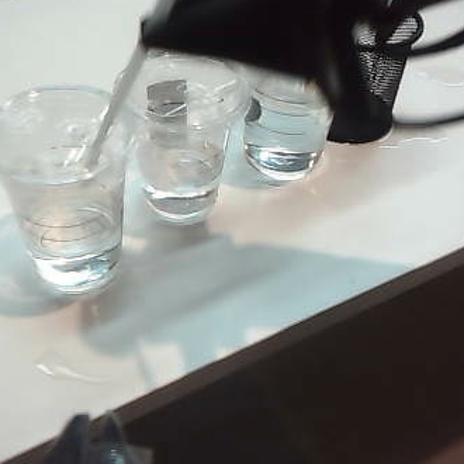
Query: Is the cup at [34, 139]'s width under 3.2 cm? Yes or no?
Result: No.
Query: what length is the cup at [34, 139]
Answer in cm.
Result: About 14.1 cm.
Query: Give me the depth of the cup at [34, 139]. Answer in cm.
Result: About 38.5 cm.
